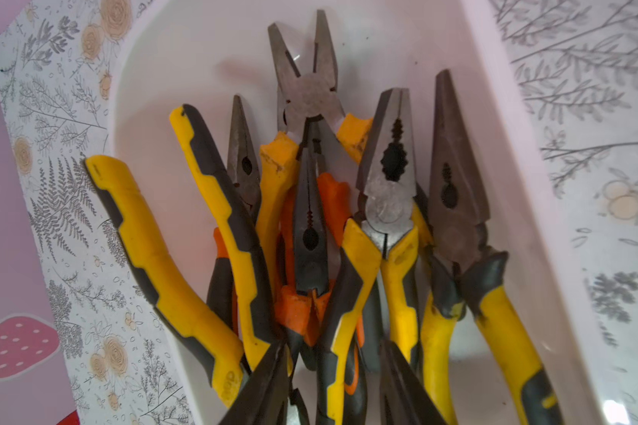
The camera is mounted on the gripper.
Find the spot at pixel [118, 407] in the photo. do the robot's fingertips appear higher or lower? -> higher
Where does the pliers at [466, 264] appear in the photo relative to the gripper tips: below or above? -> above
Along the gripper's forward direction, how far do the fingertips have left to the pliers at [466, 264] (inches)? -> ~0.5in
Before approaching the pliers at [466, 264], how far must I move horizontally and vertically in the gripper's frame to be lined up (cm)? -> 4.8cm to the right; 2.6cm up
